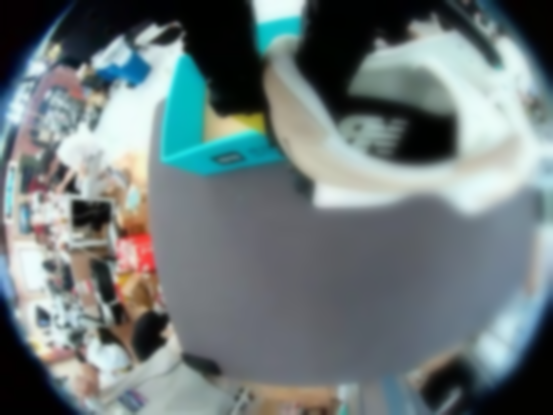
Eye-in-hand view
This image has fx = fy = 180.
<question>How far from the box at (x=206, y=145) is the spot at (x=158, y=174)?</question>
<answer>31 centimetres</answer>
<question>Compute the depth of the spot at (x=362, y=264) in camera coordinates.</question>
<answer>33 centimetres</answer>
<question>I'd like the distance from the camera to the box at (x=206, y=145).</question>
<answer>26 centimetres</answer>
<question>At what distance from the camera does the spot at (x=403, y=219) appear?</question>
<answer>31 centimetres</answer>
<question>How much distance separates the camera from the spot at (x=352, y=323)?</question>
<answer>32 centimetres</answer>
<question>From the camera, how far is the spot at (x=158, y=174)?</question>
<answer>45 centimetres</answer>
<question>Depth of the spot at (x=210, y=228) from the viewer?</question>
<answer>40 centimetres</answer>
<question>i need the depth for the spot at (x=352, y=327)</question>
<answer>32 centimetres</answer>
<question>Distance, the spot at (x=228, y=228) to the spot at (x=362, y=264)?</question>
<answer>30 centimetres</answer>
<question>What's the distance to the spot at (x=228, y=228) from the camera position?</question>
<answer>39 centimetres</answer>
